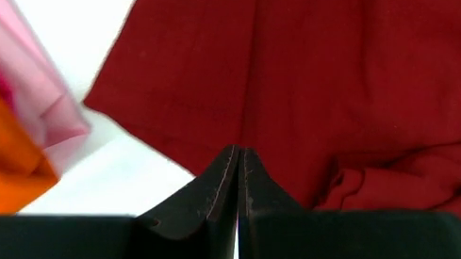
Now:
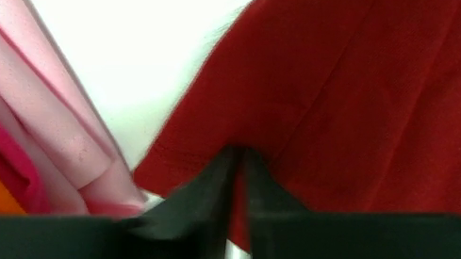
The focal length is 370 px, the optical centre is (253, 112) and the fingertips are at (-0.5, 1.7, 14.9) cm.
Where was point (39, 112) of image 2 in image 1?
[9, 55]
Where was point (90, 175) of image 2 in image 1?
[47, 104]
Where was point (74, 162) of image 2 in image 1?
[35, 93]
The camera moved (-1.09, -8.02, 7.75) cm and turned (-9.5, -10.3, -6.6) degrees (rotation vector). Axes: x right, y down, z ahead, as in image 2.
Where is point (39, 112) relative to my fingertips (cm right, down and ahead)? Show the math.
In image 1: (9, 55)
Lens distortion: small
Without the rotation = (9, 55) rotated by (9.5, 10.3, 6.6) degrees = (98, -25)
Disparity in y = -25 − 112 = -137 px
Pixels from centre = -25 − 112 = -137 px
Depth = (focal length × move down − pixels from centre × move ahead) ÷ disparity = (370 × (-8.02) − (-137) × 7.75) ÷ (-137) = (-2967.4 − (-1061.75)) ÷ (-137) = -1905.65 ÷ (-137) = 13.9 cm
Right of the camera = (x − centre x) × depth ÷ focal length = (39 − 253) × 13.9 ÷ 370 = -8.0 cm
Down from the camera = (y − centre y) × depth ÷ focal length = (112 − 112) × 13.9 ÷ 370 = 0.0 cm
From the fingertips = (right, down, depth) − fingertips = (-8.0, 0.0, 13.9) − (-0.5, 1.7, 14.9) = (-7.5, -1.7, -1.0) cm
Is that point where the fingertips would close? no
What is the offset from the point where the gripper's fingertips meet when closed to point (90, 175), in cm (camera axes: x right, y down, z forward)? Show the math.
In image 1: (47, 104)
Lens distortion: small
Without the rotation = (47, 104) rotated by (9.5, 10.3, 6.6) degrees = (129, 26)
Disparity in y = 26 − 175 = -149 px
Pixels from centre = 26 − 112 = -86 px
Depth = (focal length × move down − pixels from centre × move ahead) ÷ disparity = (370 × (-8.02) − (-86) × 7.75) ÷ (-149) = (-2967.4 − (-666.5)) ÷ (-149) = -2300.9 ÷ (-149) = 15.4 cm
Right of the camera = (x − centre x) × depth ÷ focal length = (90 − 253) × 15.4 ÷ 370 = -6.8 cm
Down from the camera = (y − centre y) × depth ÷ focal length = (175 − 112) × 15.4 ÷ 370 = 2.6 cm
From the fingertips = (right, down, depth) − fingertips = (-6.8, 2.6, 15.4) − (-0.5, 1.7, 14.9) = (-6.3, 0.9, 0.5) cm
Is that point where the fingertips would close? no
